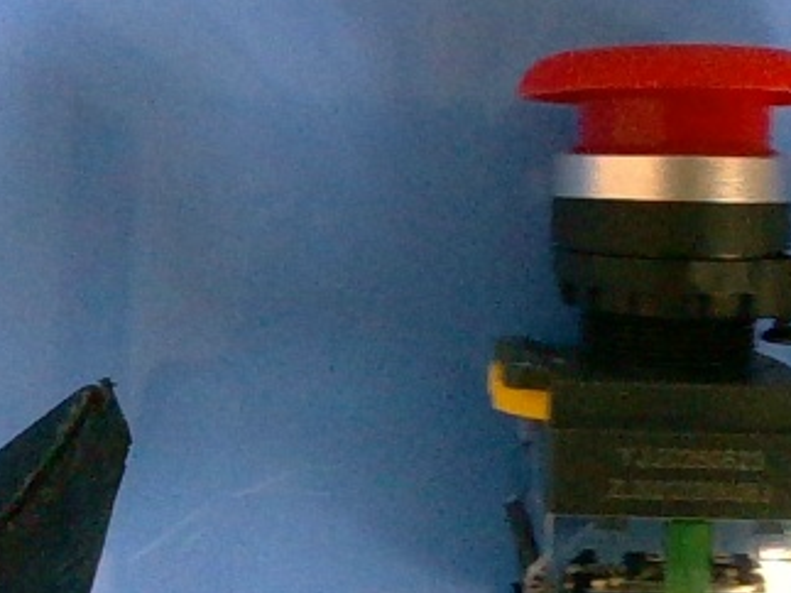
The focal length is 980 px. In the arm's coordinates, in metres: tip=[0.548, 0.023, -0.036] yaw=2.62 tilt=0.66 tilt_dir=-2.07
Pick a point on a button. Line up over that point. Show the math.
Button: at (679, 398)
Going straight down, the gripper lands at: (494, 388)
Offset right in the picture ≈ 0.018 m
Offset up in the picture ≈ 0.000 m
Picture right, in the arm's axes = (cos(yaw), sin(yaw)) = (cos(2.62), sin(2.62)) = (-0.867, 0.498)
Picture up, in the arm's axes = (-sin(yaw), cos(yaw)) = (-0.498, -0.867)
Move = offset right × picture right + offset up × picture up = 0.018 × (-0.867, 0.498) + 0.000 × (-0.498, -0.867) = (-0.016, 0.009) m
Goal = tip + move = (0.548, 0.023) + (-0.016, 0.009) = (0.532, 0.032) m
Distance to move = √((-0.016)² + 0.009²) = 0.018 m
Already lined up (within 0.02 m)? 0.018 < 0.02, so yes
